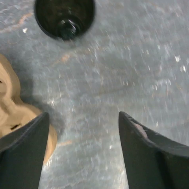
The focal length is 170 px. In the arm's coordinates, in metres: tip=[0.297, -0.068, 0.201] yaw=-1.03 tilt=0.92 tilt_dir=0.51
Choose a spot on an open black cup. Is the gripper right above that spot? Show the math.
Open black cup: at (64, 16)
Going straight down, the gripper lands at: (79, 108)
Error right in the picture ≈ -0.027 m
Error up in the picture ≈ 0.163 m
Picture right, in the arm's axes = (cos(yaw), sin(yaw)) = (cos(-1.03), sin(-1.03)) = (0.515, -0.857)
Picture up, in the arm's axes = (-sin(yaw), cos(yaw)) = (0.857, 0.515)
Move = error right · picture right + error up · picture up = -0.027 · (0.515, -0.857) + 0.163 · (0.857, 0.515) = (0.126, 0.107) m
Goal = tip + move = (0.297, -0.068) + (0.126, 0.107) = (0.423, 0.039) m
Length of the move = √(0.126² + 0.107²) = 0.165 m
Lined up (within 0.02 m)? 0.165 ≥ 0.02, so no
